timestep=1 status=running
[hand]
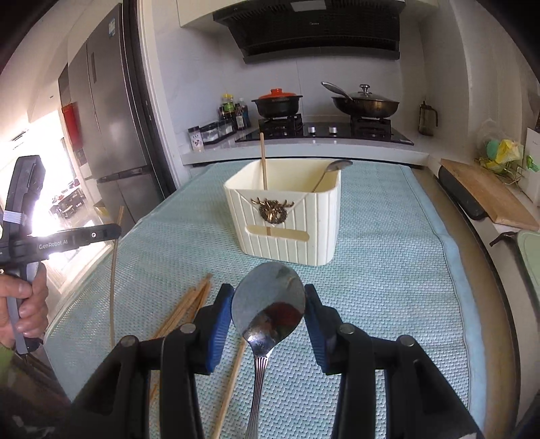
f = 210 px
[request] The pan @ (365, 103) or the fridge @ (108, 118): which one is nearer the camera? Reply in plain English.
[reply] The nearer one is the pan.
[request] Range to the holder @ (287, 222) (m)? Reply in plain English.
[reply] Approximately 0.275 meters.
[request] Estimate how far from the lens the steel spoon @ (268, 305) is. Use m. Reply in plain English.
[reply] It's roughly 0.112 meters from the lens.
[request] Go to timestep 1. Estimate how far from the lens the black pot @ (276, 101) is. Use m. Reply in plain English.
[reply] Looks like 0.799 meters.
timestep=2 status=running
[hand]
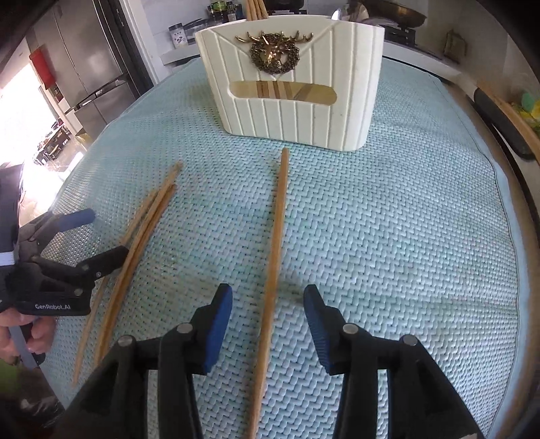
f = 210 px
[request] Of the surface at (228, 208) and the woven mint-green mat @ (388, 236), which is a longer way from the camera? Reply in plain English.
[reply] The surface at (228, 208) is farther.
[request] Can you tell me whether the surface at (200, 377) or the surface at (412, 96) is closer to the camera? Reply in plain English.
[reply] Closer: the surface at (200, 377)
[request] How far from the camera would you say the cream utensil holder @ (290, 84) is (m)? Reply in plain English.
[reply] About 0.134 meters.
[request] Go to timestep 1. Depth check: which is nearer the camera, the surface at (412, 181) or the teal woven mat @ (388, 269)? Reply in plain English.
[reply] Looks like the teal woven mat @ (388, 269).
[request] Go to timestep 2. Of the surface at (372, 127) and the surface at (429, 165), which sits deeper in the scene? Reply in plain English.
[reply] Farther: the surface at (372, 127)
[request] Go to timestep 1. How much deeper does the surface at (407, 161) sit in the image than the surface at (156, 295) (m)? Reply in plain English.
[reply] The surface at (407, 161) is 0.257 meters farther back.
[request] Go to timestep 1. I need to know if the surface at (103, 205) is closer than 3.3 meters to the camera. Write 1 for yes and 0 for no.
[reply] 1
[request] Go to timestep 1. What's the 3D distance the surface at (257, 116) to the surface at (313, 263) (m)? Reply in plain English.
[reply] approx 1.190 meters
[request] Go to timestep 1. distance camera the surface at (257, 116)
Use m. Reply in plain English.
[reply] Looks like 1.182 meters.
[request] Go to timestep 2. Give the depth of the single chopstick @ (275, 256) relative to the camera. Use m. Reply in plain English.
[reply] 0.139 meters.
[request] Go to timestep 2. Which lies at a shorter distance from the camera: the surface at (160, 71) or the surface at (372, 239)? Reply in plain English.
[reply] The surface at (372, 239) sits closer.
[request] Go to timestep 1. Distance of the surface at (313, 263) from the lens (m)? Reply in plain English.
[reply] Approximately 0.304 meters.
